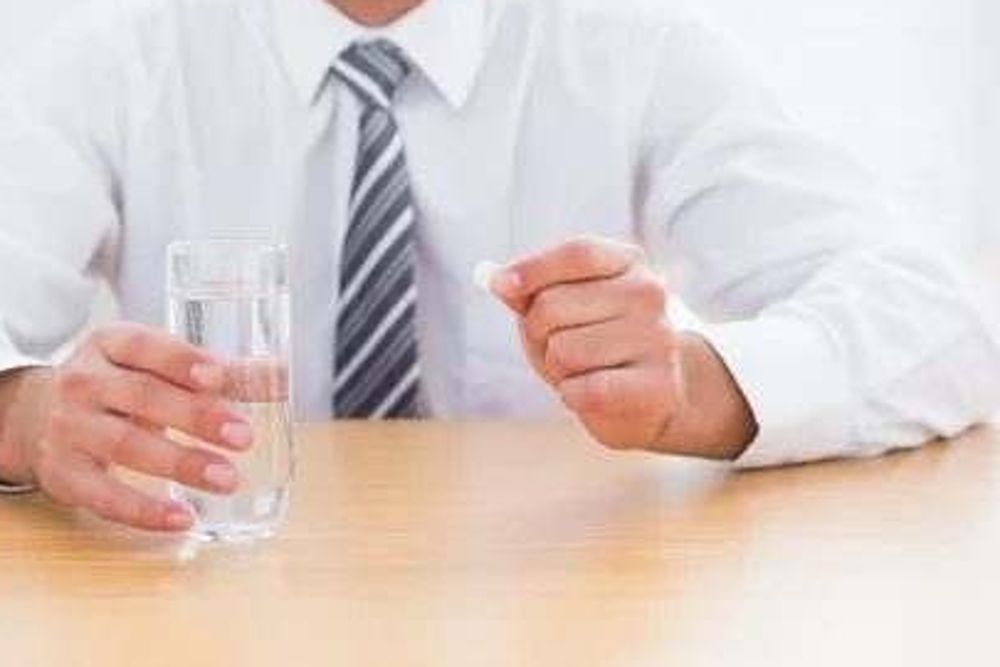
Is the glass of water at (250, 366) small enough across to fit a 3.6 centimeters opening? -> No
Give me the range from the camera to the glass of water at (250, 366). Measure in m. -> 1.251 meters, roughly.
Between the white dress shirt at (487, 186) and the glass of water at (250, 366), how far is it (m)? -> About 0.585 meters, straight-line.
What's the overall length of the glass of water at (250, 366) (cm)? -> Best guess, 14.2 centimeters.
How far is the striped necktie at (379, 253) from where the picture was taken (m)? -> Its depth is about 1.703 meters.
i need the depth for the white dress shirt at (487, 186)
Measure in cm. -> Depth: 180.7 centimeters.
